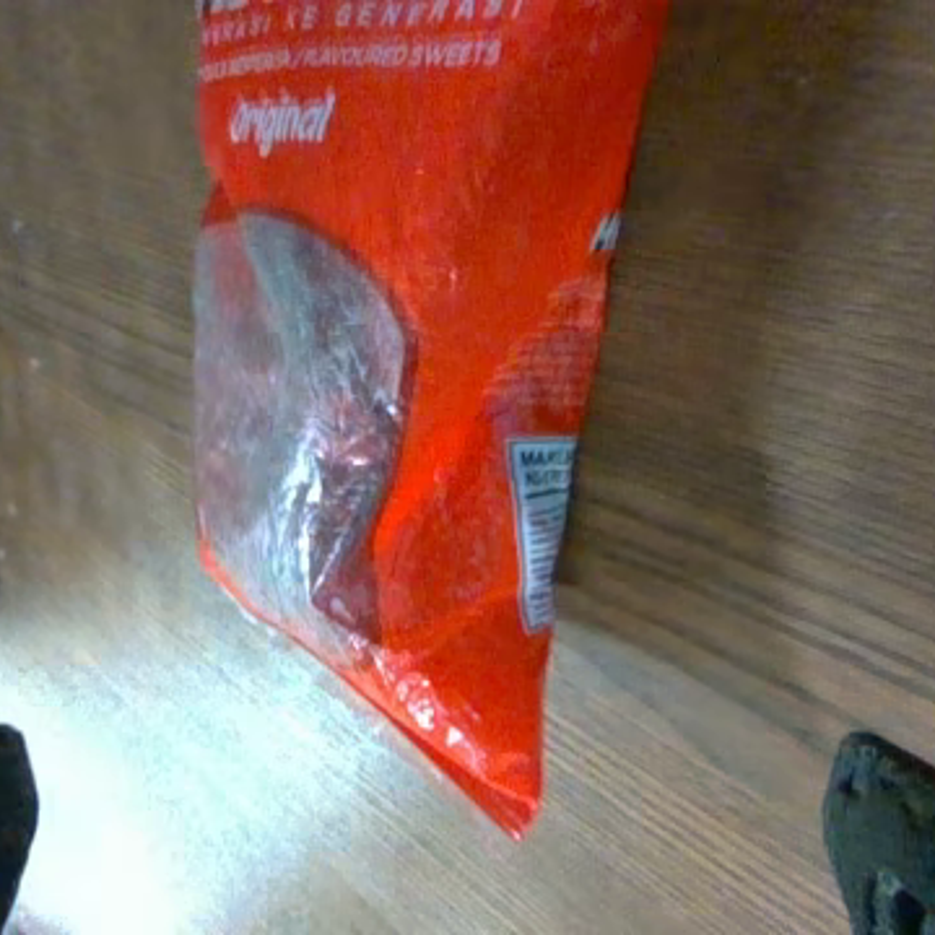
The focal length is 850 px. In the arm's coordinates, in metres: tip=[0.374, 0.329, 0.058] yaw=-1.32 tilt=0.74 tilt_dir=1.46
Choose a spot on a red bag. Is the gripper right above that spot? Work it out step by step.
Red bag: pixel (419, 120)
Spot straight below the gripper: (683, 612)
Gap right in the picture ≈ -0.025 m
Gap up in the picture ≈ 0.078 m
Picture right, in the arm's axes = (cos(yaw), sin(yaw)) = (cos(-1.32), sin(-1.32)) = (0.248, -0.969)
Picture up, in the arm's axes = (-sin(yaw), cos(yaw)) = (0.969, 0.248)
Move = gap right × picture right + gap up × picture up = -0.025 × (0.248, -0.969) + 0.078 × (0.969, 0.248) = (0.069, 0.044) m
Goal = tip + move = (0.374, 0.329) + (0.069, 0.044) = (0.443, 0.373) m
Distance to move = √(0.069² + 0.044²) = 0.082 m
Lined up (within 0.02 m)? 0.082 ≥ 0.02, so no
